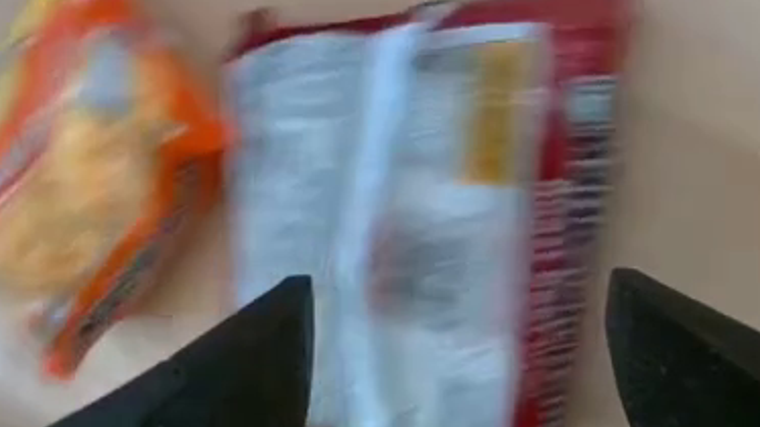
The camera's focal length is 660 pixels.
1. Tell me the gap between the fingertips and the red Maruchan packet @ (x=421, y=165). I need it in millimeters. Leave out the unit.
63
